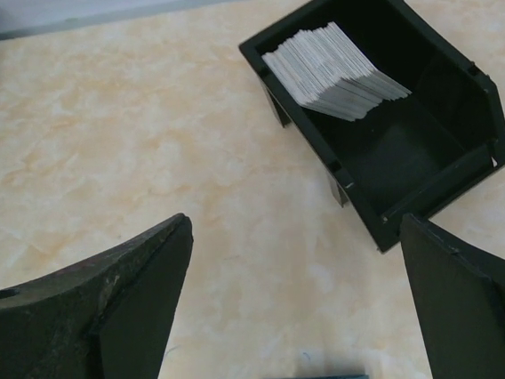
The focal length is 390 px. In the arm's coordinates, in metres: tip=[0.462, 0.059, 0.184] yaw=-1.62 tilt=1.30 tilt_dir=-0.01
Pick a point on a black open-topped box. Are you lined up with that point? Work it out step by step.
Black open-topped box: pixel (405, 157)
Going straight down, the gripper lands at: (333, 281)
Error right in the picture ~ 0.064 m
Error up in the picture ~ 0.098 m
Picture right, in the arm's axes = (cos(yaw), sin(yaw)) = (cos(-1.62), sin(-1.62)) = (-0.049, -0.999)
Picture up, in the arm's axes = (-sin(yaw), cos(yaw)) = (0.999, -0.049)
Move = error right * picture right + error up * picture up = 0.064 * (-0.049, -0.999) + 0.098 * (0.999, -0.049) = (0.095, -0.069) m
Target = tip + move = (0.462, 0.059) + (0.095, -0.069) = (0.557, -0.010) m
Length of the move = sqrt(0.095**2 + (-0.069)**2) = 0.117 m
Lined up (within 0.02 m)? 0.117 >= 0.02, so no
